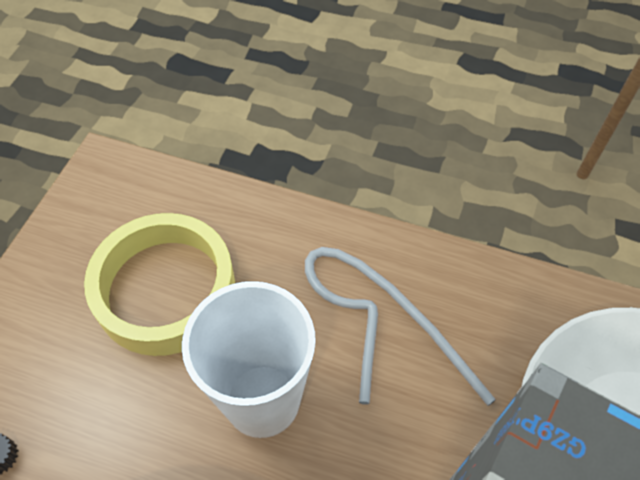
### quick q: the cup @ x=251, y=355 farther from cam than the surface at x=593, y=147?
No.

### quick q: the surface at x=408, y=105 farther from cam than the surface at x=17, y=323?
Yes.

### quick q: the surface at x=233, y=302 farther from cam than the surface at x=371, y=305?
No.

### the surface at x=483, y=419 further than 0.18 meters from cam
Yes.

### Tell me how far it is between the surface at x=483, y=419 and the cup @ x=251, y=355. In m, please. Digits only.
0.146

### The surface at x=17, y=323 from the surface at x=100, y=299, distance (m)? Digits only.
0.065

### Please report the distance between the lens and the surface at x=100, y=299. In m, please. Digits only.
0.412

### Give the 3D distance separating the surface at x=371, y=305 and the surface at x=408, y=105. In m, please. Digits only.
1.275

